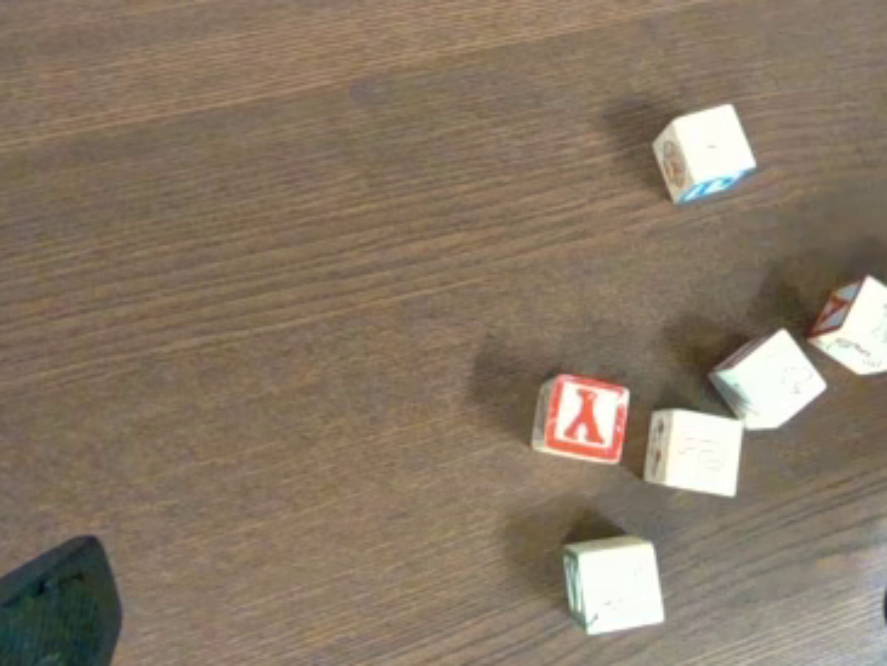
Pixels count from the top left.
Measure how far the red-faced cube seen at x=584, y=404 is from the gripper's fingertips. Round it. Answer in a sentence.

Distance is 22 cm.

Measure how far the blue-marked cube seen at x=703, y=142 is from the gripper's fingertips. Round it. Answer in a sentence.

Distance is 28 cm.

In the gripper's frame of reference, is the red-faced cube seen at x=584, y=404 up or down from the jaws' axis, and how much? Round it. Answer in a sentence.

The gripper should go 10 cm down.

